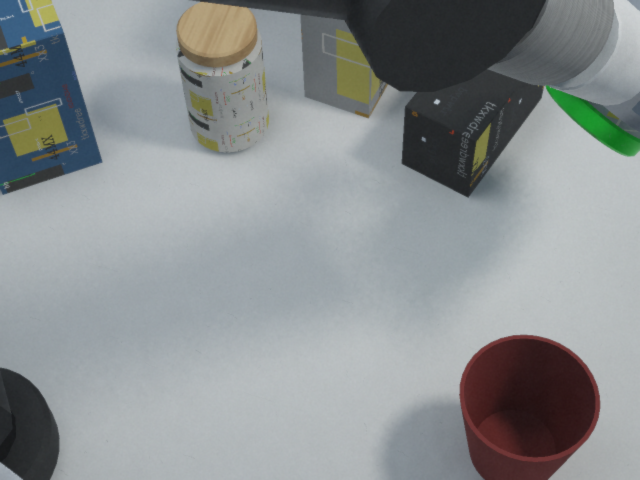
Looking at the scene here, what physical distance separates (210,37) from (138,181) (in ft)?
0.484

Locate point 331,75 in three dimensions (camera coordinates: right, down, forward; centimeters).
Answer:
(1.0, -13.8, 95.6)

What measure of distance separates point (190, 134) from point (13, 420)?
0.305 m

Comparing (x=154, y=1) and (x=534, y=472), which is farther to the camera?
(x=154, y=1)

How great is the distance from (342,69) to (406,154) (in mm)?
89

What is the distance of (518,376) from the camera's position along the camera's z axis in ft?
2.598

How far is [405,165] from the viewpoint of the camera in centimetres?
95.0

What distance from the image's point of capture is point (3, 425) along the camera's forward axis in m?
0.701

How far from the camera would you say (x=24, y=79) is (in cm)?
85.2

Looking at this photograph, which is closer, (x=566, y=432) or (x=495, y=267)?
(x=566, y=432)

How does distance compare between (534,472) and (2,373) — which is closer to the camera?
(534,472)

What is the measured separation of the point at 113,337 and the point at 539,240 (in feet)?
1.126

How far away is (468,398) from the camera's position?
2.510 feet

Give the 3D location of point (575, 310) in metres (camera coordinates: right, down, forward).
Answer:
(0.196, 0.054, 0.871)

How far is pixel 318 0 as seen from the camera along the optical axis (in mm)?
490

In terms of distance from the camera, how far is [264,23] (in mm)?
1047

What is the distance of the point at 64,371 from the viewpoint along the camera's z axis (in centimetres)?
85.2
